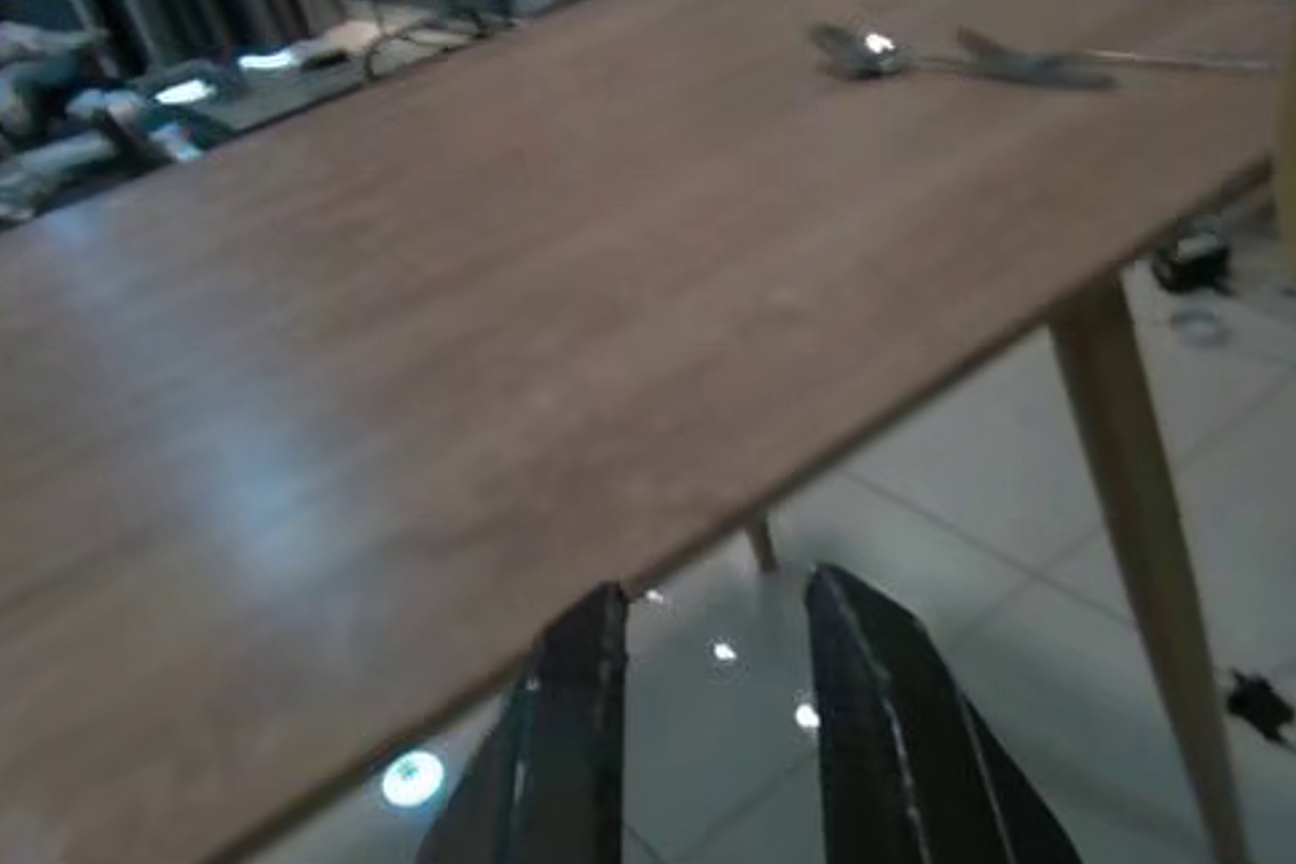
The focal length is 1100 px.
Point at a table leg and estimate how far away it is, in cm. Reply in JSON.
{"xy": [1144, 556], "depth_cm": 64.8}
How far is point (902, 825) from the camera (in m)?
0.073
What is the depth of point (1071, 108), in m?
0.485
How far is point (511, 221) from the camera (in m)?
0.529
